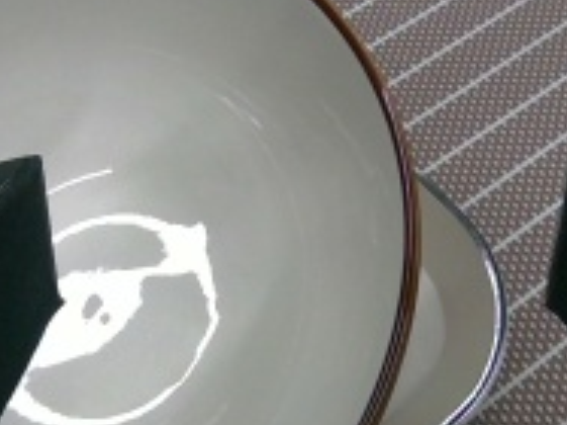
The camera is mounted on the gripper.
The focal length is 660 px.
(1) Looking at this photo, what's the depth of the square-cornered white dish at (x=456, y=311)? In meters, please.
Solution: Around 0.14 meters
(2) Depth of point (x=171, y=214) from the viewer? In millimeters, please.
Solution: Around 154 millimeters
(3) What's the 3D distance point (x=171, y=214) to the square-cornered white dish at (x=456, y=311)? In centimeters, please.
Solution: Around 7 centimeters
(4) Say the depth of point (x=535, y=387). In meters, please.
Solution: Around 0.14 meters
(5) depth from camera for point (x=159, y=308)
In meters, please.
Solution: Around 0.15 meters
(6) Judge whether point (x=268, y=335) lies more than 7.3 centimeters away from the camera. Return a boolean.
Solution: True
